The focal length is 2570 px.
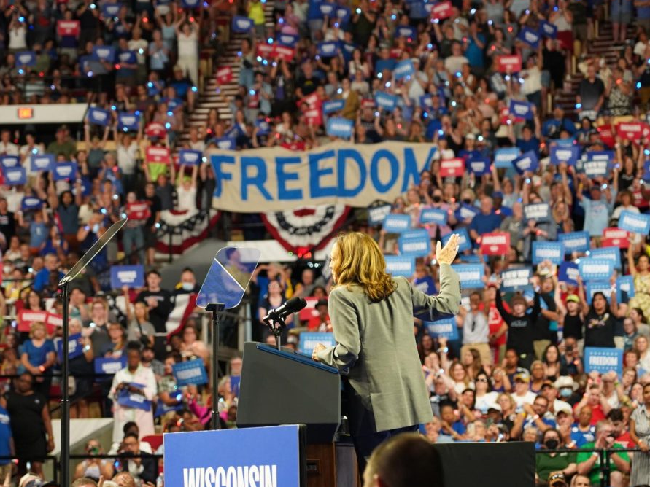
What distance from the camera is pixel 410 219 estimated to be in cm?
3022

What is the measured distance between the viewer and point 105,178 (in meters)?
35.0

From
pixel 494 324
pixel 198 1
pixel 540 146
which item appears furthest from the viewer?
pixel 198 1

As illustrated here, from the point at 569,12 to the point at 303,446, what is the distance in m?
29.1

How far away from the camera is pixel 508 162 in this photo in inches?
1250

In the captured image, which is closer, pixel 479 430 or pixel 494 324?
pixel 479 430

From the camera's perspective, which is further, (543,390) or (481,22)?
(481,22)

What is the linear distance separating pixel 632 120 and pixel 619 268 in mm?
5244

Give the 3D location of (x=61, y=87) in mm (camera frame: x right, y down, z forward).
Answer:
(-4192, -2491, 40929)

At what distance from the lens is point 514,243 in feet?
96.9

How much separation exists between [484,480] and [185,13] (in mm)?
31710

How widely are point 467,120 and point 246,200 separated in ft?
10.6

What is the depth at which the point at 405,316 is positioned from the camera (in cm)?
1081

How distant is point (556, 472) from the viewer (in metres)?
20.5

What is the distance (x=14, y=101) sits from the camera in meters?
40.3

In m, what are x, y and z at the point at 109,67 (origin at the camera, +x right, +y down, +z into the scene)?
(-3.37, -2.75, 40.07)

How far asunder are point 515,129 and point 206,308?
2107cm

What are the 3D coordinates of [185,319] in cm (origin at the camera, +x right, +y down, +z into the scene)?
(-162, 89, 2990)

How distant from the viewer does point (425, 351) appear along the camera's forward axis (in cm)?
2666

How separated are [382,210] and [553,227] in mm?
3270

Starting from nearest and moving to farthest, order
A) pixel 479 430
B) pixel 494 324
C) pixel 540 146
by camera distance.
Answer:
pixel 479 430 < pixel 494 324 < pixel 540 146

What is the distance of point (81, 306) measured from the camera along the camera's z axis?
29706 millimetres

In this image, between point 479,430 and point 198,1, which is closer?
point 479,430
